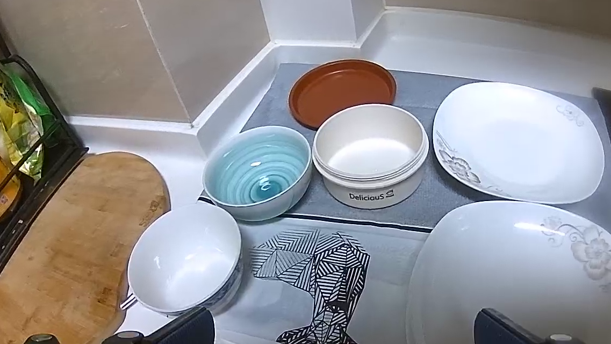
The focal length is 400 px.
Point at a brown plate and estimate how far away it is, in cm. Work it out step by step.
Position in the image: (332, 87)
Opposite edges: (289, 106), (389, 73)
Size in the image = sqrt((389 - 289)^2 + (106 - 73)^2) = 105 px
Actual size: about 14.0 cm
Depth = focal length * actual size / size in the image = 400 * 14.0 / 105 = 53.3 cm
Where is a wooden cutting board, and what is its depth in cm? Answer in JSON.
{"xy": [61, 283], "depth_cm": 36.3}
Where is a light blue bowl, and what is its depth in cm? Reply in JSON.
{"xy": [258, 174], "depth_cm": 41.7}
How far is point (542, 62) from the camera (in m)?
0.529
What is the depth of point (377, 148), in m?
0.417
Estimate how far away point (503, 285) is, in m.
0.311
